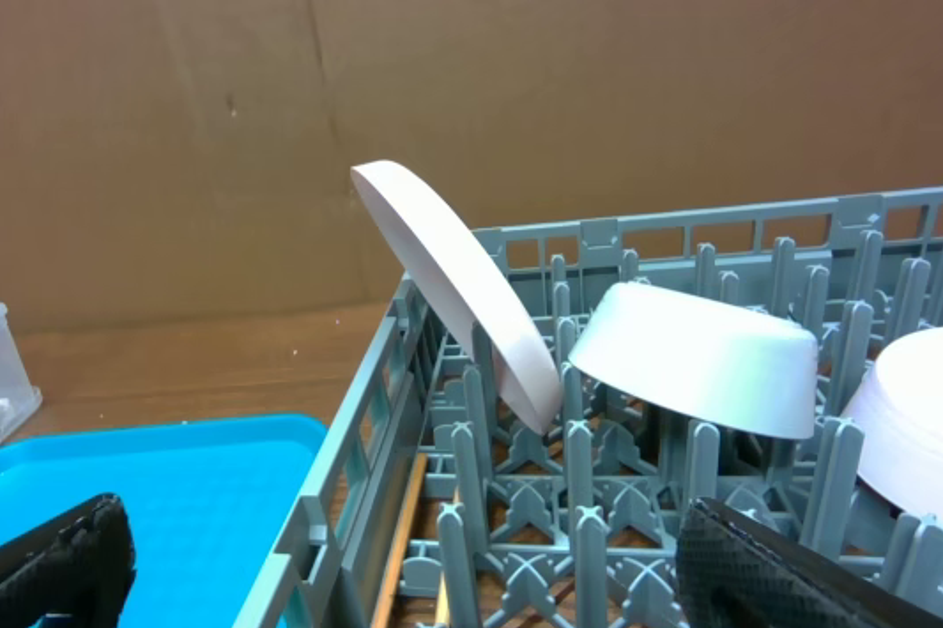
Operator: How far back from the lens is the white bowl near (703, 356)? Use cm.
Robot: 24.8
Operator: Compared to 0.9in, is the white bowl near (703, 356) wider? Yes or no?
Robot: yes
